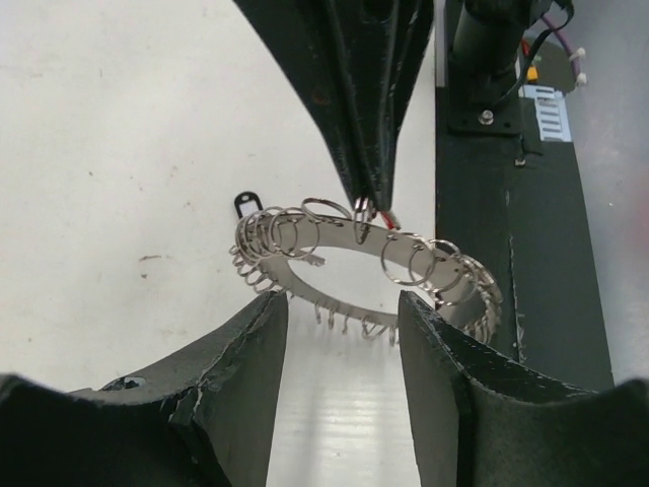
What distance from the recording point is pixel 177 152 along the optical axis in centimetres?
40.7

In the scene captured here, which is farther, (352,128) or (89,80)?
(89,80)

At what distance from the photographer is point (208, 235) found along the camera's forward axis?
0.367 metres

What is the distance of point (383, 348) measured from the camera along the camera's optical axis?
31.9 cm

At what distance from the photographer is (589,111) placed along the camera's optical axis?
417mm

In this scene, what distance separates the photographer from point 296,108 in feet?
1.396

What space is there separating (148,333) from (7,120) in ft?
0.886

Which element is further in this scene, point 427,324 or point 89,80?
point 89,80

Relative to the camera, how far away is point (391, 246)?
0.181 m

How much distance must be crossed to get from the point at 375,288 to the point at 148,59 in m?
0.338

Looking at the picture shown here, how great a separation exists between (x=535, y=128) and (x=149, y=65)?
388 mm

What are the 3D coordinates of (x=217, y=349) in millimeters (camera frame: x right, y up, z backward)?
(-22, -22, -94)

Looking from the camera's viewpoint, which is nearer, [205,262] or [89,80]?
[205,262]

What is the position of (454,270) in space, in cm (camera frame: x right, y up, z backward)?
(5.6, -1.1, -18.6)

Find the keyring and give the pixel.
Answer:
[340,236]

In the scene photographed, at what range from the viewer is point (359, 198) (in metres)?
0.163

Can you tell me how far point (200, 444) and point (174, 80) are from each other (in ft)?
1.464

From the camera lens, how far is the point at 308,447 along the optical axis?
0.952 feet
